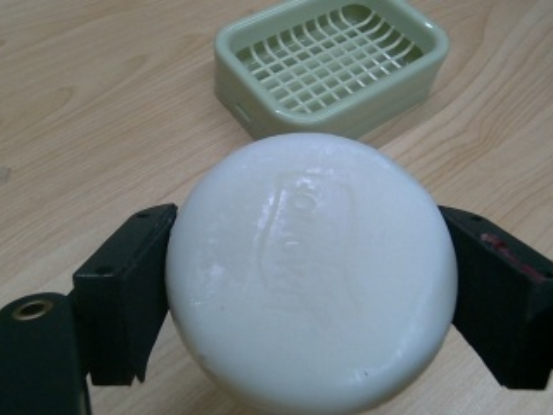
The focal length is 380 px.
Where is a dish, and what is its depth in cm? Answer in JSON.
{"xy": [332, 64], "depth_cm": 22.0}
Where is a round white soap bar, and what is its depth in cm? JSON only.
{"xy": [311, 267], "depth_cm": 7.3}
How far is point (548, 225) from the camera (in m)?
0.195
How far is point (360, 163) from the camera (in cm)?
8.3
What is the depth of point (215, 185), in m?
0.082
